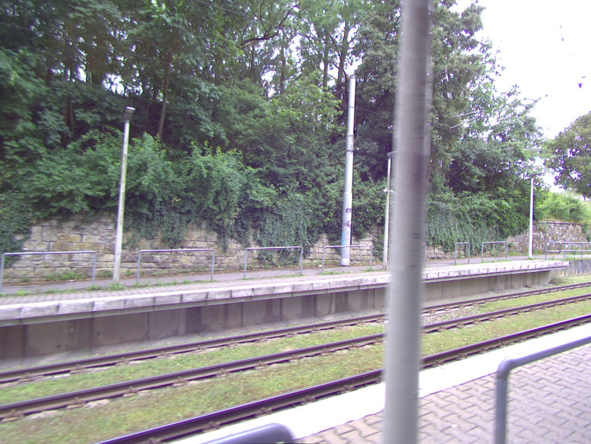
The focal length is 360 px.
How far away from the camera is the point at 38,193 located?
32.9 feet

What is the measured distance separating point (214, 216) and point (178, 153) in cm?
267

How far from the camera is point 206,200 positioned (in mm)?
12303

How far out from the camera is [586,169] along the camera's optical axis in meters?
38.2

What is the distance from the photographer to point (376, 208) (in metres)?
16.4

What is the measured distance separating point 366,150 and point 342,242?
496 centimetres

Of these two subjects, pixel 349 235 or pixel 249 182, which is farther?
pixel 349 235

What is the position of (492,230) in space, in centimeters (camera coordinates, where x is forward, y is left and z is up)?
(2140, -1142, -48)

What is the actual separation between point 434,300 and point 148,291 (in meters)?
9.64

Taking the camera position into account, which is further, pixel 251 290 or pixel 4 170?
pixel 4 170

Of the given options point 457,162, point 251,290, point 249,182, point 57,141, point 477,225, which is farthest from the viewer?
point 457,162

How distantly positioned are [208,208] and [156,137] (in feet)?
13.4

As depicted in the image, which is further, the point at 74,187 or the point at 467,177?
the point at 467,177

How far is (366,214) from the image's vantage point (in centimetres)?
1612

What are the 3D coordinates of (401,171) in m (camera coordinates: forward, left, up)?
(1.36, -0.39, 0.18)

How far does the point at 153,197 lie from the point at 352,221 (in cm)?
812

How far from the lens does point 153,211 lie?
11.6 meters

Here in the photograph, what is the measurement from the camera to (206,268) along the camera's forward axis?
12.3m

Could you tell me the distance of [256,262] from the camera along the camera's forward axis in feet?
43.6

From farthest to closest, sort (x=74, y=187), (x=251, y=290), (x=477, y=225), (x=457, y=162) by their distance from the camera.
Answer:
(x=457, y=162) → (x=477, y=225) → (x=74, y=187) → (x=251, y=290)

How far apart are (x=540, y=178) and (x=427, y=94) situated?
27.1m

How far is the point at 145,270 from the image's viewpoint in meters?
11.3

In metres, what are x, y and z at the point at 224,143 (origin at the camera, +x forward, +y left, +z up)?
(13.64, 2.67, 2.85)
